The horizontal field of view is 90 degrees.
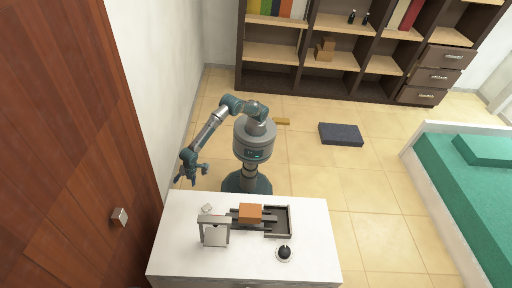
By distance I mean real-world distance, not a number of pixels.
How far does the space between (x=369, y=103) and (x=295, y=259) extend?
11.079ft

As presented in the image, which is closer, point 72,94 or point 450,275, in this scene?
point 72,94

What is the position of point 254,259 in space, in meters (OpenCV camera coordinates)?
(-0.009, 0.684, 1.520)

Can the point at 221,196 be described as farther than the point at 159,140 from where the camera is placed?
No

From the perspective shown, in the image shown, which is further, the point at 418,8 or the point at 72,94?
the point at 418,8

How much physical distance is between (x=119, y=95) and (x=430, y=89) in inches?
169.56

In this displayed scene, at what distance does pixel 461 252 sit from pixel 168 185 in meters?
2.86

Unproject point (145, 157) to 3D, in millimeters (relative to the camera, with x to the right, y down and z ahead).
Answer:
(-744, 91, 1728)

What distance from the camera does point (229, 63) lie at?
4.40 m

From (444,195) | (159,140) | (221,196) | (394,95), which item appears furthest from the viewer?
(394,95)

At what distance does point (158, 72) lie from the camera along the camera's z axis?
6.699ft

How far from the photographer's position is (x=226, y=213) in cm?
163.7

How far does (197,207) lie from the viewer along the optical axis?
5.628 ft

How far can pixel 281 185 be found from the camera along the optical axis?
286.7 cm

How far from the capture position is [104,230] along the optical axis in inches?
49.02

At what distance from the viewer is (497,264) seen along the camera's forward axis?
2.08m

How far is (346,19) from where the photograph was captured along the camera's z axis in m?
3.62

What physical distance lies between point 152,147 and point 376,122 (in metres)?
3.21

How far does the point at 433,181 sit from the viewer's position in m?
2.83

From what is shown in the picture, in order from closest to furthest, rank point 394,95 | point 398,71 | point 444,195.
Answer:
point 444,195 → point 398,71 → point 394,95

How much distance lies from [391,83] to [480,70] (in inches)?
70.80

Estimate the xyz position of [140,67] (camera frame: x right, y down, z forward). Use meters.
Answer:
(-0.755, -0.500, 1.678)

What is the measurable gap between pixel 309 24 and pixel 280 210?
101.80 inches
